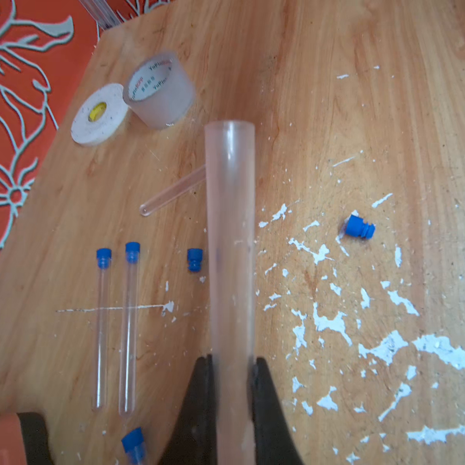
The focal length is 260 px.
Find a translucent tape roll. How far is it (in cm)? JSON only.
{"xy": [160, 89], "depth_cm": 34.3}
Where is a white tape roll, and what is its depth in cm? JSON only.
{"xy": [103, 110], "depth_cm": 45.4}
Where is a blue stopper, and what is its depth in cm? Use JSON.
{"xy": [193, 252], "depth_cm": 26.2}
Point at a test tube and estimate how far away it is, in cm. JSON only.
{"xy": [126, 390], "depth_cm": 25.0}
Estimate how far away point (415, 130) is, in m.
0.234
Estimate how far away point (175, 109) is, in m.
0.364
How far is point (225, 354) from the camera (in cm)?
9.0
